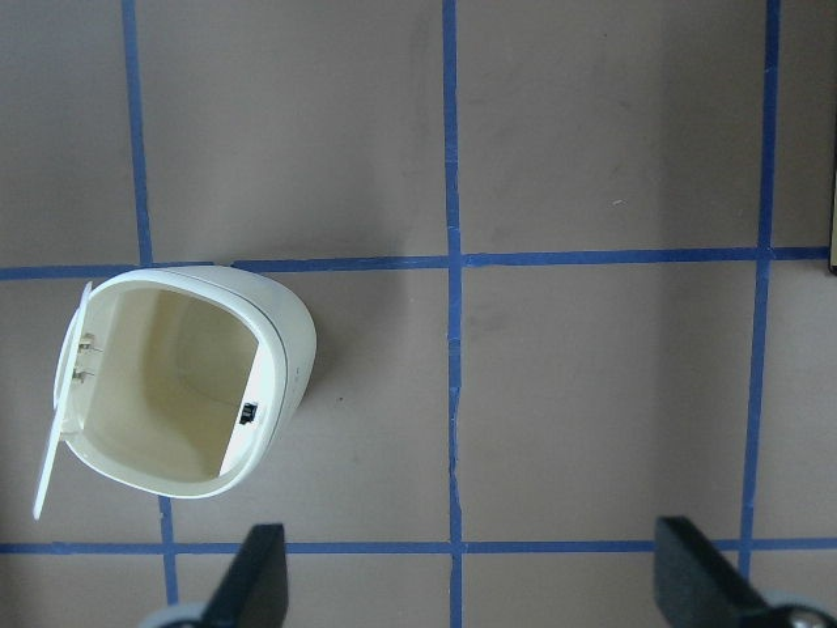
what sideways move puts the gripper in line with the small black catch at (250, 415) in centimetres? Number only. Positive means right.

-11.3

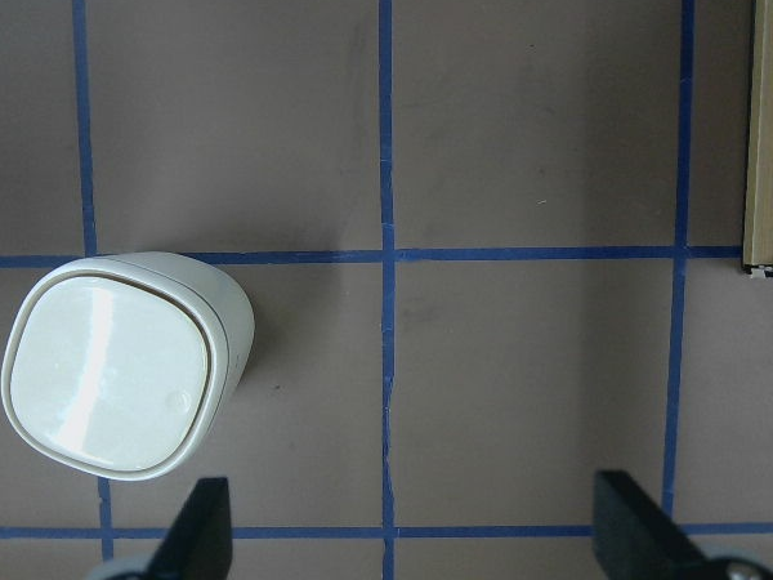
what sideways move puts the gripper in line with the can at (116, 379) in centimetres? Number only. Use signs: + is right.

-16.2

